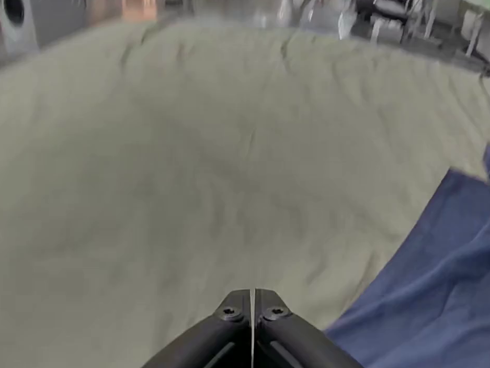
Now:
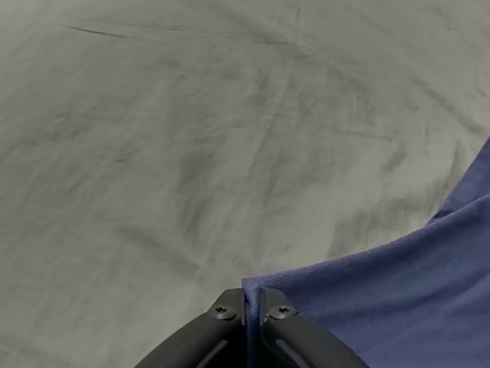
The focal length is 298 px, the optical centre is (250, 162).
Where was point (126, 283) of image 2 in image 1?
[122, 362]
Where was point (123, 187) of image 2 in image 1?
[117, 295]
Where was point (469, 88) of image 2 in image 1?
[396, 195]
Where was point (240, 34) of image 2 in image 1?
[204, 163]
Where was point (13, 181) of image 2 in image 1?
[30, 282]
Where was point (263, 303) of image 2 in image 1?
on the gripper
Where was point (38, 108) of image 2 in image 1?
[44, 221]
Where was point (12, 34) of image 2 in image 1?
[11, 135]
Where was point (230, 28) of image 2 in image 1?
[196, 156]
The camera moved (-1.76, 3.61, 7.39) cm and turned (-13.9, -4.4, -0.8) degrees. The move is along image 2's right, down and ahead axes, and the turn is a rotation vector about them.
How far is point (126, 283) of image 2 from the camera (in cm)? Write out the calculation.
In image 1: (122, 362)
Lens distortion: too large to triangulate
Estimated depth ≈ 12.6 cm
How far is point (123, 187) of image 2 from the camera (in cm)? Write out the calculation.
In image 1: (117, 295)
Lens distortion: too large to triangulate
Estimated depth ≈ 15.7 cm
